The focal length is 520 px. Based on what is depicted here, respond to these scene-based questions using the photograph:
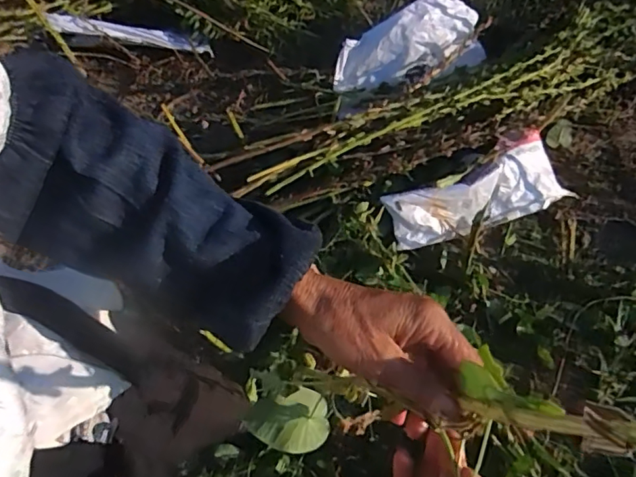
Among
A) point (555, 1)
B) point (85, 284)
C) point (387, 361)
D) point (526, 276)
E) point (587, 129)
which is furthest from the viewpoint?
point (555, 1)

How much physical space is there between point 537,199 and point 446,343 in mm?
1115

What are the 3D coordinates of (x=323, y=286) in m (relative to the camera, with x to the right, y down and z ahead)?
(0.004, 0.032, 0.340)

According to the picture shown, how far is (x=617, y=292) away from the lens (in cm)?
118.9

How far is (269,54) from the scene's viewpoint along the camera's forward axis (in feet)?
5.411

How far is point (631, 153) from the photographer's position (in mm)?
1388

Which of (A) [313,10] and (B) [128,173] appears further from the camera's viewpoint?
(A) [313,10]

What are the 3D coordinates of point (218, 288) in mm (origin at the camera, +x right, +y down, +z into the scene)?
(-63, 32, 330)

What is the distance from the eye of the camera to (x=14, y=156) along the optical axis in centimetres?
30.0

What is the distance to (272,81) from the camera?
159.6 cm

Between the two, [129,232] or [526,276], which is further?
[526,276]

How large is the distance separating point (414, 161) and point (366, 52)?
455 millimetres

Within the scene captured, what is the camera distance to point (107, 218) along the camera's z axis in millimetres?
329

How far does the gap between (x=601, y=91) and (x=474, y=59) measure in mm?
364

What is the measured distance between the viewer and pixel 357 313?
1.080 ft

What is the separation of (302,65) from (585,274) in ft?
3.286

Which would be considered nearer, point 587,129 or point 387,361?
point 387,361

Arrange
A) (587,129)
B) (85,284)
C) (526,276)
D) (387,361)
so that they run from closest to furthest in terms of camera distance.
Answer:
(387,361), (85,284), (526,276), (587,129)

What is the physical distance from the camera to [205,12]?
1600 millimetres

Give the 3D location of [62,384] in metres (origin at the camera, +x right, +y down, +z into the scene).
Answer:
(-0.187, 0.107, 0.379)

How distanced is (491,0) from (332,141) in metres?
0.847

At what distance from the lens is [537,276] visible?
1261 mm

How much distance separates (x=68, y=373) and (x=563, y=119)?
1.412m
